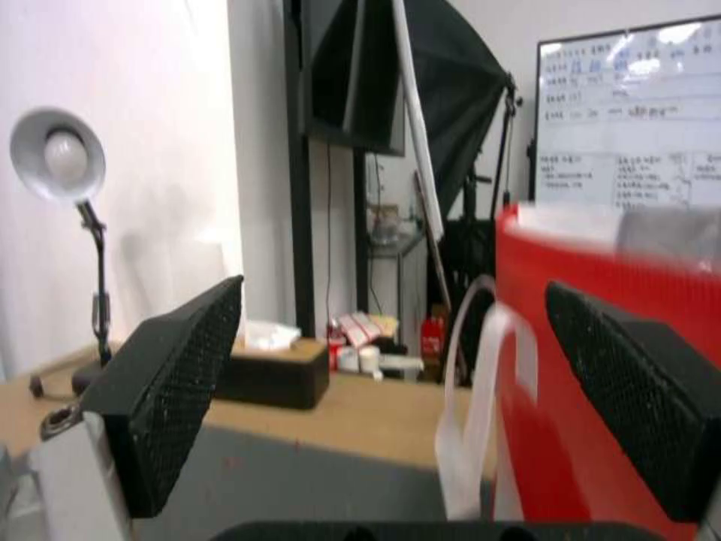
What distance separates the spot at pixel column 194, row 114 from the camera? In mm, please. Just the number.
839
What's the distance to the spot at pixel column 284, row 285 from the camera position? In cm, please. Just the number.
102.8
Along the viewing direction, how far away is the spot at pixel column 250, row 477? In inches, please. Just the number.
20.9
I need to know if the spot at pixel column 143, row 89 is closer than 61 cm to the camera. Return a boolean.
false
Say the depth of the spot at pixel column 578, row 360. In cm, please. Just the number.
10.3
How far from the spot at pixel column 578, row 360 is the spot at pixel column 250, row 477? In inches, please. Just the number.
20.7
